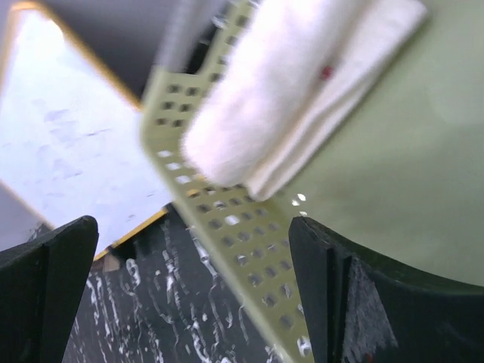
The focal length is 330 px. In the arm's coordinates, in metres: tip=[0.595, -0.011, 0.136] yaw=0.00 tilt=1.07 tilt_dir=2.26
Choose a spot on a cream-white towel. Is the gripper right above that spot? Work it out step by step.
Cream-white towel: at (293, 35)
Going straight down, the gripper lands at: (326, 194)
Gap right in the image ~ 0.000 m
Gap up in the image ~ 0.097 m
Image right, in the arm's axes = (cos(yaw), sin(yaw)) = (cos(0.00), sin(0.00)) = (1.000, 0.000)
Image up, in the arm's axes = (-sin(yaw), cos(yaw)) = (0.000, 1.000)
Move = gap right * image right + gap up * image up = 0.000 * (1.000, 0.000) + 0.097 * (0.000, 1.000) = (0.000, 0.097) m
Goal = tip + move = (0.595, -0.011) + (0.000, 0.097) = (0.595, 0.086) m
Distance to move = sqrt(0.000**2 + 0.097**2) = 0.097 m
Lined up (within 0.02 m)? 0.097 >= 0.02, so no
